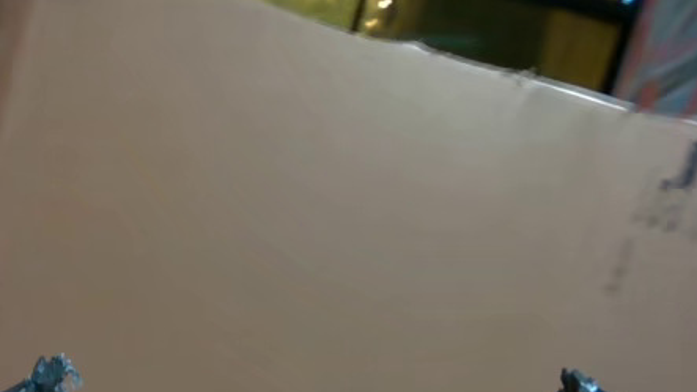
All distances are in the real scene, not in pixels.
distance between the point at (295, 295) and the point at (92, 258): 286 mm
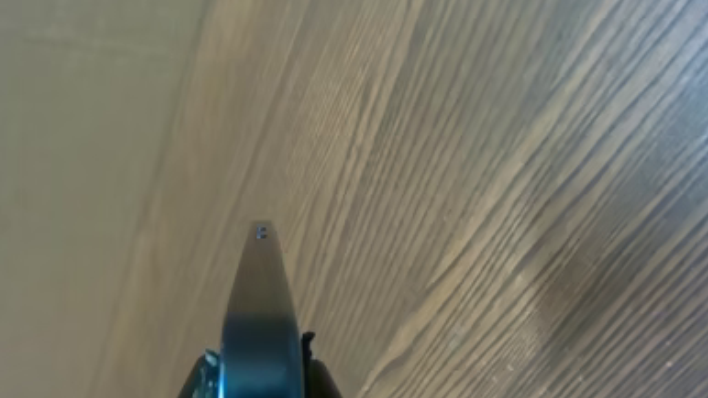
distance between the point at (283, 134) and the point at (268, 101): 37 mm
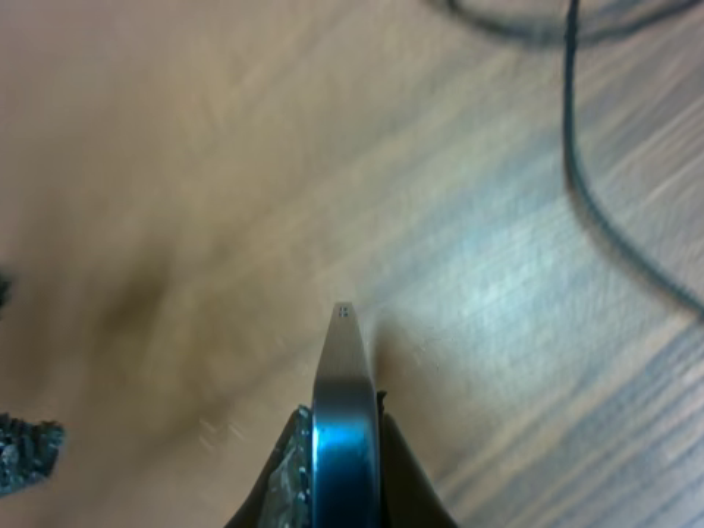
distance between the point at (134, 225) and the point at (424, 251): 206 mm
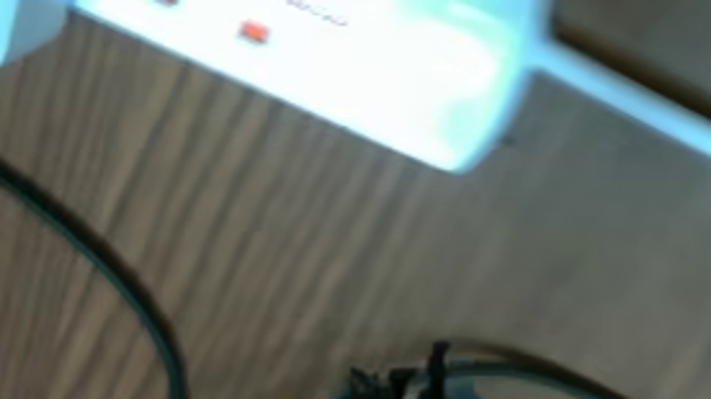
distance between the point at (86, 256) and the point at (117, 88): 53 mm
